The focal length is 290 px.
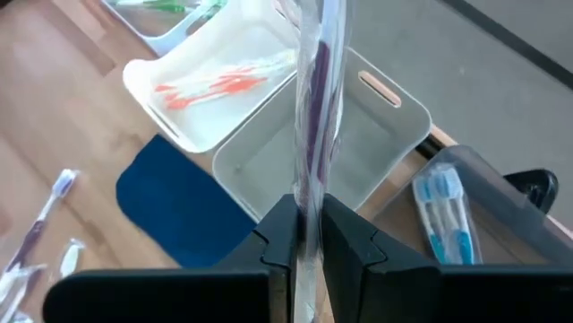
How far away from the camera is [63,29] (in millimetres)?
419

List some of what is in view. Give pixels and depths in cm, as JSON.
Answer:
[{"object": "empty white bin", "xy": [358, 135], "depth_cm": 36.2}]

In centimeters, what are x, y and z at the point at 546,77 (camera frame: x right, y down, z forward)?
(118.6, -36.6, 130.9)

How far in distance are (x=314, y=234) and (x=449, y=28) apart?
5.380 ft

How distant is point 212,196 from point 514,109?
1462 millimetres

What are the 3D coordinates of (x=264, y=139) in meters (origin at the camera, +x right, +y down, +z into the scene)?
(-0.025, -0.023, 0.349)

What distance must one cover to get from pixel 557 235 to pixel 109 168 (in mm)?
510

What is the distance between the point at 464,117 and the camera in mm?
1273

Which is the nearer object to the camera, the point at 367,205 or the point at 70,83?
the point at 367,205

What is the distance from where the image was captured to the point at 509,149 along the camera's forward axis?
1.232 m

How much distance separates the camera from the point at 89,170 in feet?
1.200

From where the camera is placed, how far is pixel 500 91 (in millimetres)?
1298

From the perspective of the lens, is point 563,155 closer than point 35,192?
No

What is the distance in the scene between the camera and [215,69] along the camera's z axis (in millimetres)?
341

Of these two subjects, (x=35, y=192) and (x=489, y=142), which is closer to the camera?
(x=35, y=192)

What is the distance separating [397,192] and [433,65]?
123.2 cm

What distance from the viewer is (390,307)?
0.161 feet

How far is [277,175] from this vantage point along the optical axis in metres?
0.354
